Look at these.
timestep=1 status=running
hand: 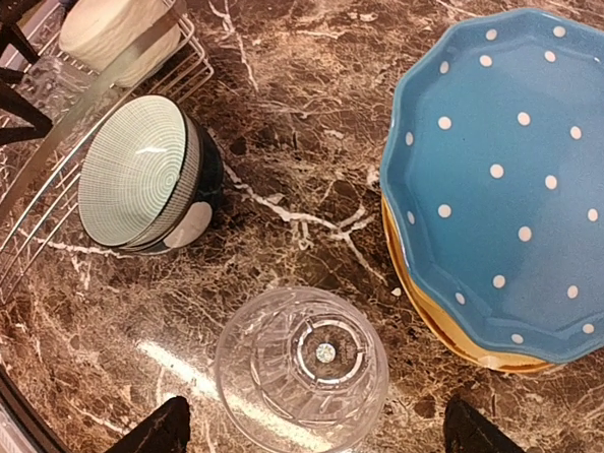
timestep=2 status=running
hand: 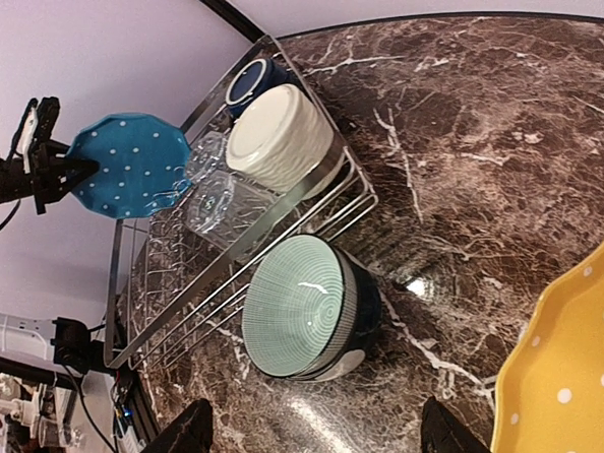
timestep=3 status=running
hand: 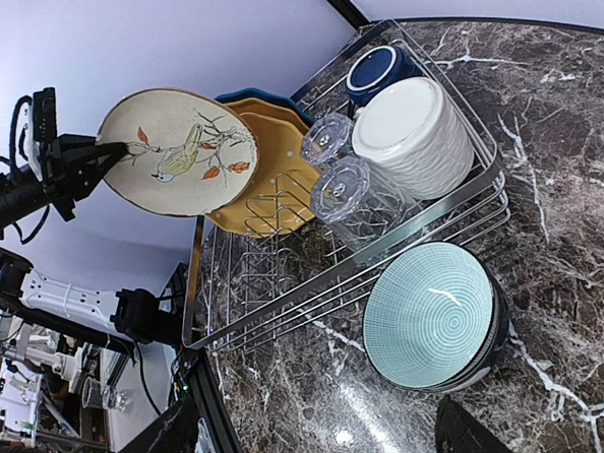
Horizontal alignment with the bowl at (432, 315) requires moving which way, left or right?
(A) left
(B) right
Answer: B
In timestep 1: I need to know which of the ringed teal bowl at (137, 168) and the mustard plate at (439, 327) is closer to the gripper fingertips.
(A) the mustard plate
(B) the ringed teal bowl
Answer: A
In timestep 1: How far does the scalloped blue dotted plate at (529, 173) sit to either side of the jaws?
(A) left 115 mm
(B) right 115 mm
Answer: B
